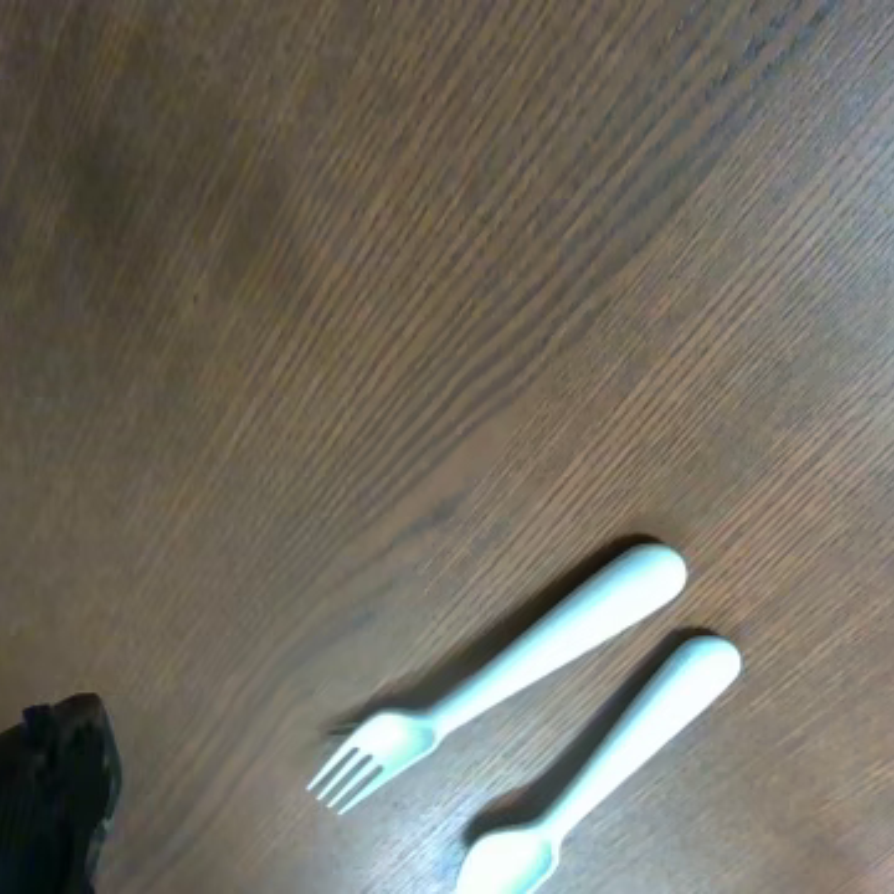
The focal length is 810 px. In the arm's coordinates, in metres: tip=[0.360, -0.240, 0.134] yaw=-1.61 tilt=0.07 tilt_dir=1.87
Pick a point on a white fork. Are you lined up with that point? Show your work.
White fork: pixel (636, 584)
Where the gripper would land: (539, 348)
Gap right in the picture: about 0.031 m
Gap up in the picture: about -0.073 m
Picture right, in the arm's axes = (cos(yaw), sin(yaw)) = (cos(-1.61), sin(-1.61)) = (-0.039, -0.999)
Picture up, in the arm's axes = (-sin(yaw), cos(yaw)) = (0.999, -0.039)
Move = gap right * picture right + gap up * picture up = 0.031 * (-0.039, -0.999) + (-0.073) * (0.999, -0.039) = (-0.074, -0.028) m
Goal = tip + move = (0.360, -0.240) + (-0.074, -0.028) = (0.286, -0.268) m
Length of the move = sqrt((-0.074)^2 + (-0.028)^2) = 0.079 m
Lined up (within 0.02 m)? 0.079 >= 0.02, so no
